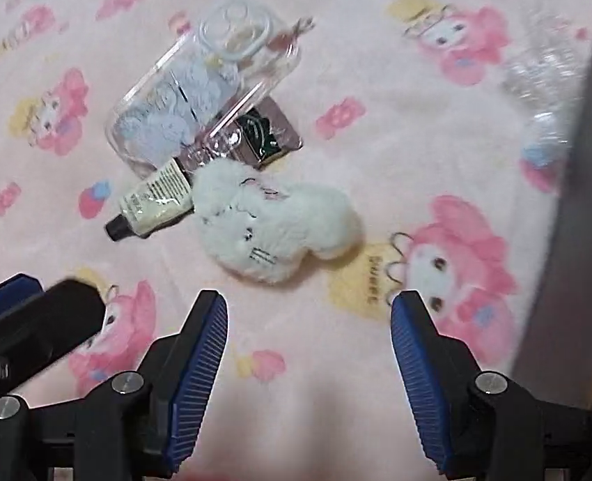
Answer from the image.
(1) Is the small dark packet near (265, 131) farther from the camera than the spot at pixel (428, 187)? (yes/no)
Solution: yes
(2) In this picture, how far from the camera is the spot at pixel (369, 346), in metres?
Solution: about 0.210 metres
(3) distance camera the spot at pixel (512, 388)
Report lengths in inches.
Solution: about 2.9 inches
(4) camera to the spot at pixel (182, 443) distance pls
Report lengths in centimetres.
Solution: about 7.5 centimetres
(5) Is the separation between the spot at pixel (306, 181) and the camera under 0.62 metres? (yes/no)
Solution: yes
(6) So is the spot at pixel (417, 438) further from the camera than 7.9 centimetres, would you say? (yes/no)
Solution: yes
